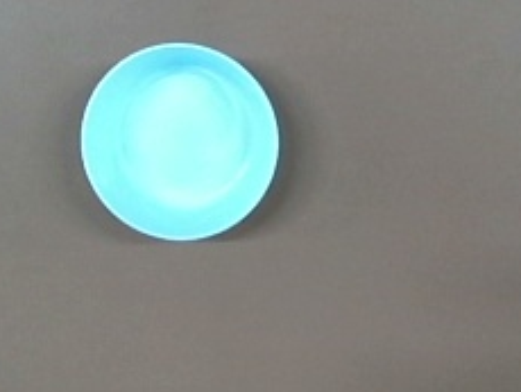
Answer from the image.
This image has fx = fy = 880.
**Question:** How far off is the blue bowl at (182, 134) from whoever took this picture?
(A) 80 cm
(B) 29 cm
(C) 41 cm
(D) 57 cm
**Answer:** (D) 57 cm

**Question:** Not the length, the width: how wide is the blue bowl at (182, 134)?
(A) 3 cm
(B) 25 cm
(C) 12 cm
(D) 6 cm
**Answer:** (C) 12 cm

